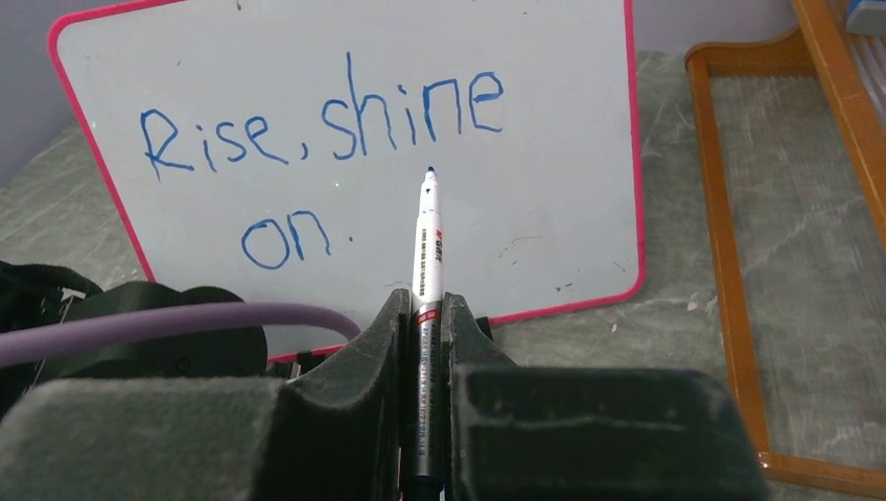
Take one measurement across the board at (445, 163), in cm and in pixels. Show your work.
Actual size ≈ 42.3 cm
Edges: (98, 163), (638, 163)
Size in pixels = 638 − 98 = 540 px
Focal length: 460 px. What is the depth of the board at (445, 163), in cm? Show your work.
Depth = focal length × actual size / size in pixels = 460 × 42.3 / 540 = 36.0 cm
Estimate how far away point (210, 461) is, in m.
0.031
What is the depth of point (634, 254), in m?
0.385
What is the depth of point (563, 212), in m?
0.372
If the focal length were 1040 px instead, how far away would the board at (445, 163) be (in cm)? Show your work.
Depth = focal length × actual size / size in pixels = 1040 × 42.3 / 540 = 81.5 cm
